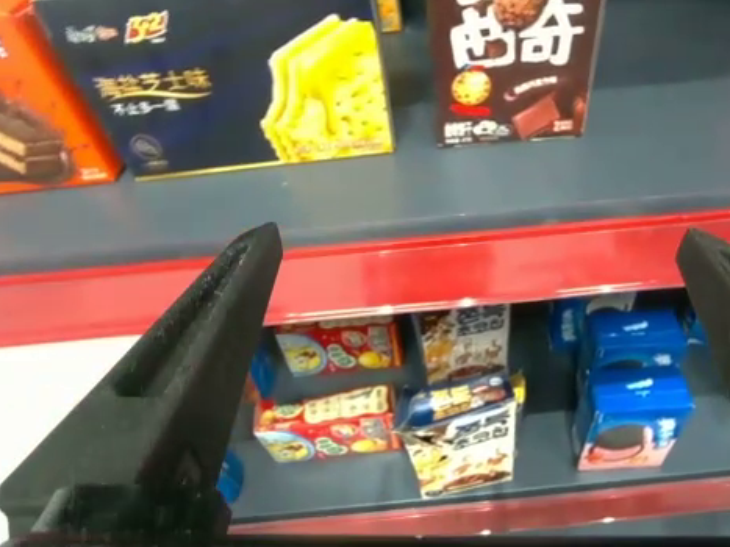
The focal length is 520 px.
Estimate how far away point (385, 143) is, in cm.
30.8
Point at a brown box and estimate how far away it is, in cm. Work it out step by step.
Location: (513, 32)
Endpoints: (435, 65), (593, 65)
Apparent size = 593 - 435 = 158 px
Physical size ~ 8.9 cm
Distance from the camera = focal length * physical size / apparent size = 520 * 8.9 / 158 = 29.3 cm
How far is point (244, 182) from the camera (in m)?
0.299
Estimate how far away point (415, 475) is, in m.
0.571
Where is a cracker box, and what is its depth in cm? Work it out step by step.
Location: (229, 71)
Endpoints: (75, 82), (383, 82)
Apparent size = 383 - 75 = 308 px
Physical size ~ 15.6 cm
Distance from the camera = focal length * physical size / apparent size = 520 * 15.6 / 308 = 26.3 cm
